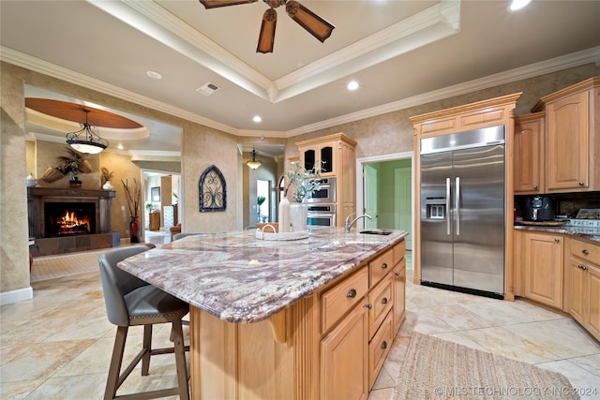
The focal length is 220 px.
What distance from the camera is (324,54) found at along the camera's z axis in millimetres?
2877

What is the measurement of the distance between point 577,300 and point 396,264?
179 cm

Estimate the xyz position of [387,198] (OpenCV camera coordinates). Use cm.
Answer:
(225, -5, 573)

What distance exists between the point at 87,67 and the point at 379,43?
3.59 metres

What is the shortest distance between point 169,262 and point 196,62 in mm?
2552

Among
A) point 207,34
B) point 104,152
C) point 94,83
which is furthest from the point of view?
point 104,152

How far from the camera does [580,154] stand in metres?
2.24

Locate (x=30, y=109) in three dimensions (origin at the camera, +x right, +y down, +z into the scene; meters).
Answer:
(-5.21, -1.76, 4.30)

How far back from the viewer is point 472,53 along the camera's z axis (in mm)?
2541

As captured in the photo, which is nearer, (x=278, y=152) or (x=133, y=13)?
(x=133, y=13)

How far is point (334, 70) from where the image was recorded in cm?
297

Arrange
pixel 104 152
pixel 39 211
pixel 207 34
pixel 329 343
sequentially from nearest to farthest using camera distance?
1. pixel 329 343
2. pixel 207 34
3. pixel 39 211
4. pixel 104 152

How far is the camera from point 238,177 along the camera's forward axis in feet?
17.8

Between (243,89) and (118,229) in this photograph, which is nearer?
(243,89)

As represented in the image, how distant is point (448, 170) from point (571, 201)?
134 cm

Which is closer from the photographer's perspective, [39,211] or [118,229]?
[39,211]

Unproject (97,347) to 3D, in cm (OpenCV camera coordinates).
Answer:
(-167, 121, 184)

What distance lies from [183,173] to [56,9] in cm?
247

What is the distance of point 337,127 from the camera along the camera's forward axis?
4496 millimetres

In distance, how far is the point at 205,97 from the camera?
11.6 ft

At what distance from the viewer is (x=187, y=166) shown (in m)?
4.20

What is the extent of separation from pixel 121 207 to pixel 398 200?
7.89m

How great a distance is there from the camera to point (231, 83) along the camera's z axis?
3.09m
